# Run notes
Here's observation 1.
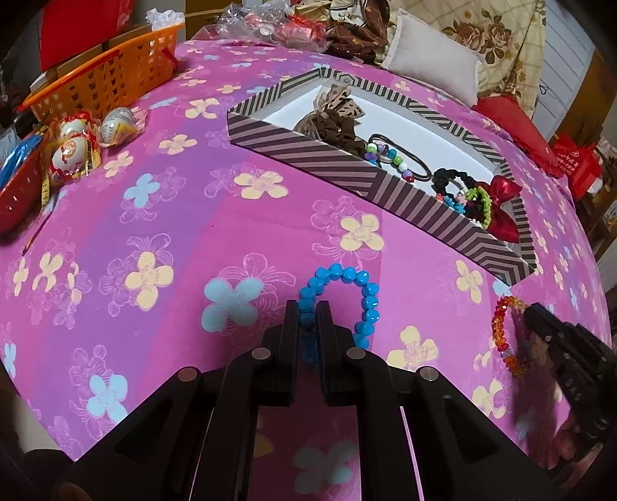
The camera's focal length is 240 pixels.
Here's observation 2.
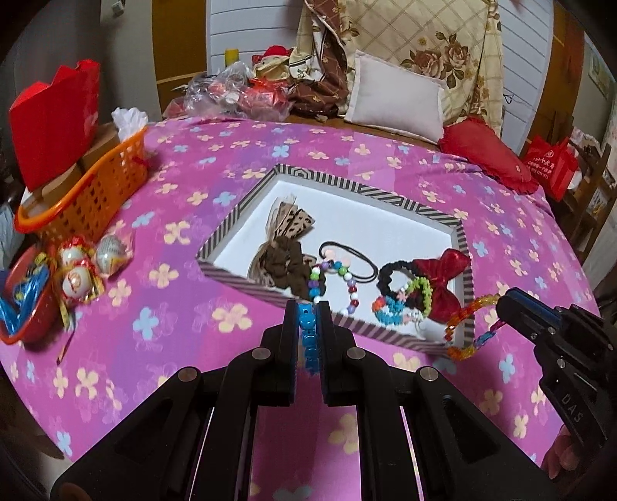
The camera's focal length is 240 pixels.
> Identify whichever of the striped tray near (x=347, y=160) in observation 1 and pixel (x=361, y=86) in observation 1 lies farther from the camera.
pixel (x=361, y=86) in observation 1
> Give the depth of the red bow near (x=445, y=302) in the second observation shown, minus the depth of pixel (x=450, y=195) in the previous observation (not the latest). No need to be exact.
4 centimeters
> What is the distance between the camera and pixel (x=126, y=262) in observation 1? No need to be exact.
14 centimeters
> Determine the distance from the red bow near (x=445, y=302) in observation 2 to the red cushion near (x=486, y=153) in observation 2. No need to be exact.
71 centimeters
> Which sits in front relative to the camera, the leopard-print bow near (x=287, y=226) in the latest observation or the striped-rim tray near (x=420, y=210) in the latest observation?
the leopard-print bow
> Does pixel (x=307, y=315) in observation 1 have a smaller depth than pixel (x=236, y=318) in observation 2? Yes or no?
yes
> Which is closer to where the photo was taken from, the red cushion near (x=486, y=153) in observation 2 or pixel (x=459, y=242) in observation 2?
pixel (x=459, y=242) in observation 2
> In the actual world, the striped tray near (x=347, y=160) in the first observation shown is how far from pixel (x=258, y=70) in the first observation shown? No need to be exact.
36 centimeters
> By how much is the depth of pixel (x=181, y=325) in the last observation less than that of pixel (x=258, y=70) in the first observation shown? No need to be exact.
12 centimeters
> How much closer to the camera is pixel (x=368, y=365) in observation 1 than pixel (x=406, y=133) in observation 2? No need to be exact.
69 centimeters
